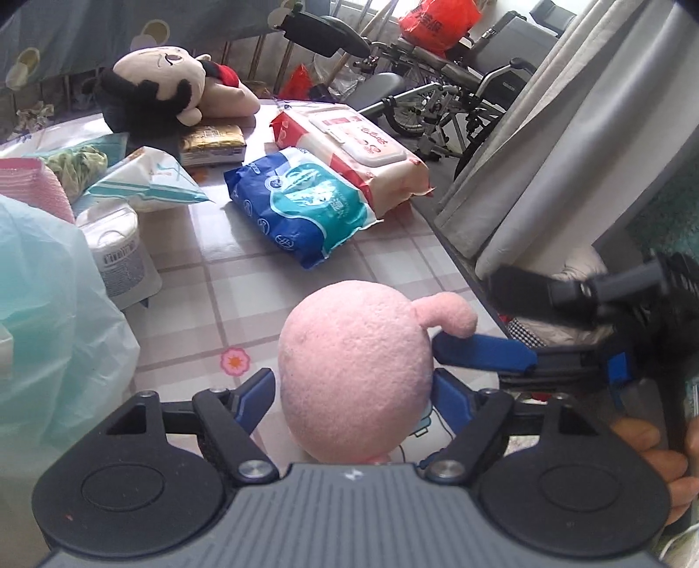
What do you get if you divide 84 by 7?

84 divided by 7 is 12.

I want to know how far the spot at pixel 381,21 is from the camera. [cm] Digits only.

116.8

How far is the spot at pixel 279,270 from me, looking through this camera? [cm] Digits only.

27.7

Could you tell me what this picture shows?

A gripper is closing around a round pink plush object on a checked tabletop, with packets, a plastic bag and a soft doll around it and a wheeled metal frame behind.

Work out which of the white tub at 118,249 and the spot at pixel 219,213 is closer to the camera.

white tub at 118,249

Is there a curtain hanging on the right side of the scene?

Yes, a light grey curtain hangs on the right.

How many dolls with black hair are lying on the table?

Just one.

